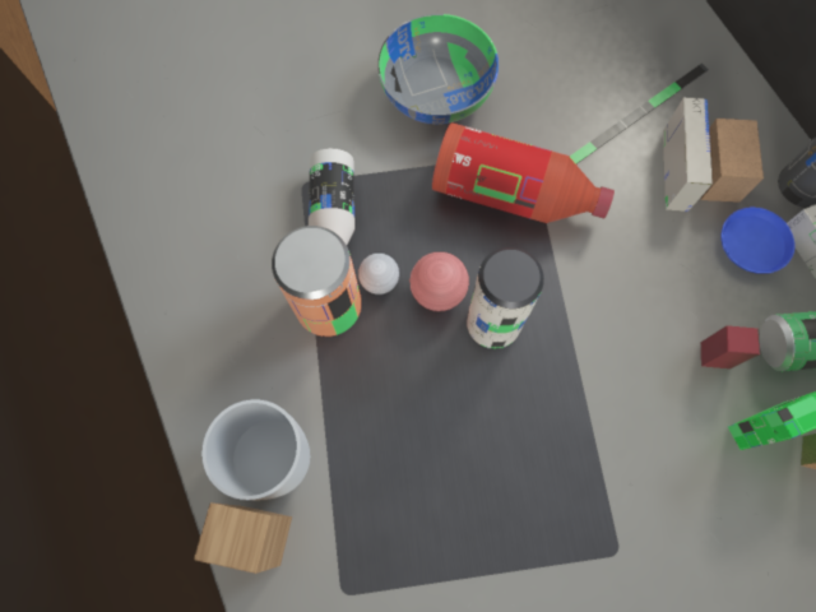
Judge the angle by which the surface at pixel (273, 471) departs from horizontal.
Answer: 0 degrees
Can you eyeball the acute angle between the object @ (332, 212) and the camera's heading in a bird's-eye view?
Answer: 0 degrees
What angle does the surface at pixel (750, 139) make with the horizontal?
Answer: 0 degrees
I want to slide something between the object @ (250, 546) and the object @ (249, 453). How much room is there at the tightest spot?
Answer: 0.3 inches
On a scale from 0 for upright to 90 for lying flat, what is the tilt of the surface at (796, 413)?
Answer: 89 degrees
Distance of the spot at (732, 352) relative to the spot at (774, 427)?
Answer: 2.9 inches
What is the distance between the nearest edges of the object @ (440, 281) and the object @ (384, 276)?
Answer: 0.5 inches
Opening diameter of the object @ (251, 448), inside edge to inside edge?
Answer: 2.9 inches
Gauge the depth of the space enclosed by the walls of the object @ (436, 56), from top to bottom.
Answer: 1.7 inches
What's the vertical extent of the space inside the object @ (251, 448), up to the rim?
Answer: 2.9 inches
